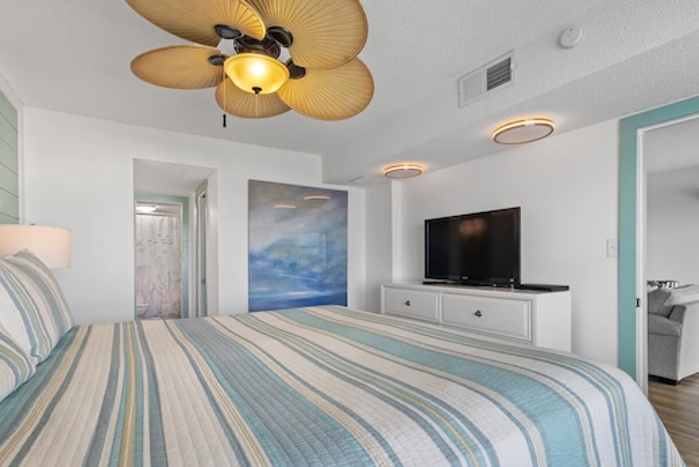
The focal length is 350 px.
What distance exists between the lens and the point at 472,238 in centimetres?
318

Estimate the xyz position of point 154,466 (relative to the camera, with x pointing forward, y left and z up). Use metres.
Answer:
(0.53, 0.33, -0.39)

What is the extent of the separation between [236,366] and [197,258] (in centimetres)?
389

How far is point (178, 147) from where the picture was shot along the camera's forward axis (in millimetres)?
3321

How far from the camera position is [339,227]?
426 cm

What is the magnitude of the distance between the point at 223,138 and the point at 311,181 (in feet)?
3.56

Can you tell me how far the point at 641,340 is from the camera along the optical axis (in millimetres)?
2271

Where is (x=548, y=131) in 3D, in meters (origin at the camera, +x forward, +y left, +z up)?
(2.46, -1.33, 0.68)

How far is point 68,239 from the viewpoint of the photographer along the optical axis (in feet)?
7.34

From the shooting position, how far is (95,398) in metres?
0.81

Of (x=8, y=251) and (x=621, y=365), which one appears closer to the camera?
(x=8, y=251)

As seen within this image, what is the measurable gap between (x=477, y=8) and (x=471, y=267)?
78.4 inches

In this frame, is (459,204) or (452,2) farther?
(459,204)

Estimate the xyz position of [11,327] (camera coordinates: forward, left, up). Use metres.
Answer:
(1.02, 1.08, -0.30)

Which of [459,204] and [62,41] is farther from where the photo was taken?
[459,204]

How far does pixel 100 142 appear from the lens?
2958 millimetres

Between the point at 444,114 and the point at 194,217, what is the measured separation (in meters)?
3.67

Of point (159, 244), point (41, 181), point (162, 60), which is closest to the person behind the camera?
point (162, 60)

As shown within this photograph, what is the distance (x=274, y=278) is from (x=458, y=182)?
7.09ft

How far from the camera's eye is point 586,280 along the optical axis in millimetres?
2570

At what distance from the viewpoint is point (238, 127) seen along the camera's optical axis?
3.26m

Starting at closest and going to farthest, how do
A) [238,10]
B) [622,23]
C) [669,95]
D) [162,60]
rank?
[238,10]
[162,60]
[622,23]
[669,95]

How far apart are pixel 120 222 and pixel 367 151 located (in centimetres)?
236
